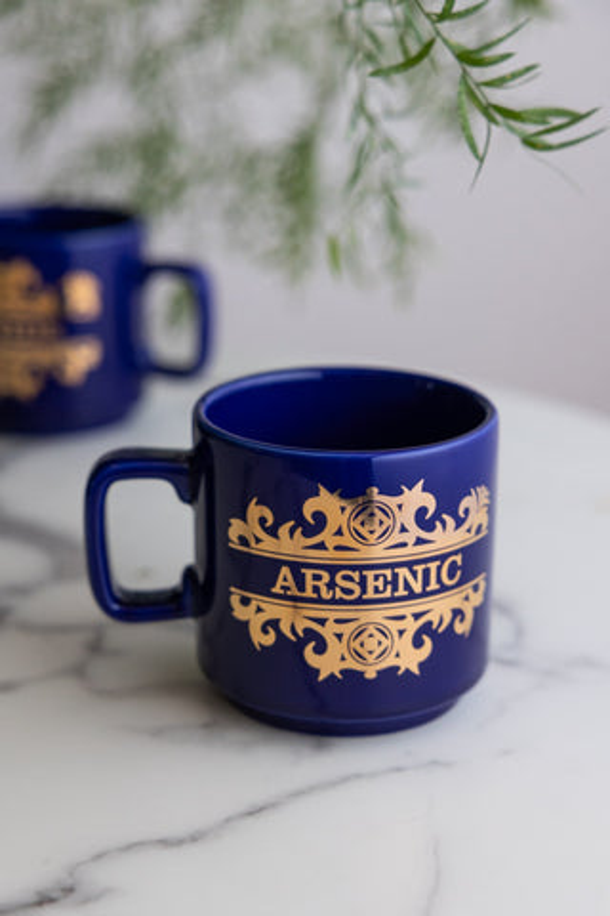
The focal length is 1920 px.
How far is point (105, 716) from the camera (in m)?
0.575
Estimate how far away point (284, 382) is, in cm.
60.2
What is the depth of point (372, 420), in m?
0.609
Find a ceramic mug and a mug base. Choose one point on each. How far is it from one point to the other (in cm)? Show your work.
Ceramic mug: pixel (326, 542), depth ≈ 52.8 cm
Mug base: pixel (347, 724), depth ≈ 54.9 cm
Gap across the image ≈ 5.3 cm
Depth gap = 54.9 - 52.8 = 2.1 cm
Distance = sqrt(gap across the image^2 + depth gap^2) = sqrt(5.3^2 + 2.1^2) = 5.7 cm
